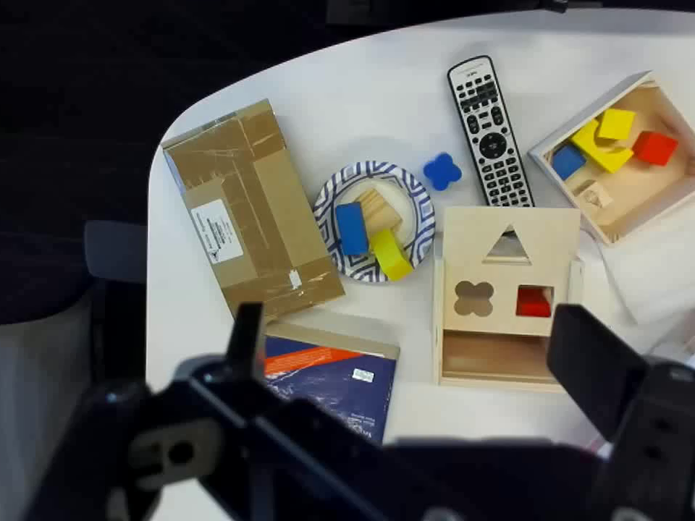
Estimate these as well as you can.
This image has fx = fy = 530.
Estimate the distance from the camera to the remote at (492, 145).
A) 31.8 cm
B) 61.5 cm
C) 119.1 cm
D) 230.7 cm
B
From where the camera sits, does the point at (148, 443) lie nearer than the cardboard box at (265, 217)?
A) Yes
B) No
A
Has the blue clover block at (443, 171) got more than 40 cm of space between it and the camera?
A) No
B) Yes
B
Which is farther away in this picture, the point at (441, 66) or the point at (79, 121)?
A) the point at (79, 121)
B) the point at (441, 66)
A
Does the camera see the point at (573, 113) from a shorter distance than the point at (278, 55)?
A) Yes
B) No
A
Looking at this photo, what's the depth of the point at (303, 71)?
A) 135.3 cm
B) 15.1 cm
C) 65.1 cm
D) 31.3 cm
C
